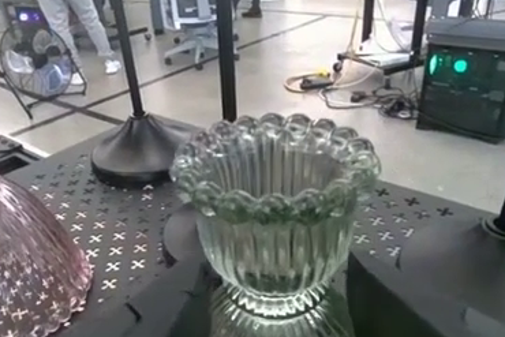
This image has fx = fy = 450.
the on-screen vertical direction for getting the candlesticks at pixel x=137, y=149 to the black perforated stand at pixel x=109, y=239 is down
To come in line with the gripper, the candlesticks at pixel x=137, y=149 has to travel across the image to the right.
In the image, the sideways direction away from the black perforated stand at pixel x=109, y=239 for the gripper is right.
